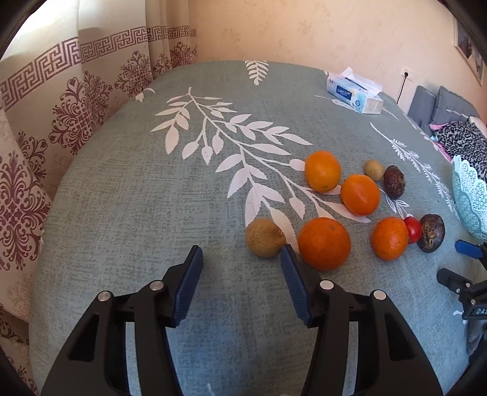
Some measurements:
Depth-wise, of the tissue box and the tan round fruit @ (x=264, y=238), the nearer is the tan round fruit.
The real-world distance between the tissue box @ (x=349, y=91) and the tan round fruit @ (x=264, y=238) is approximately 40 cm.
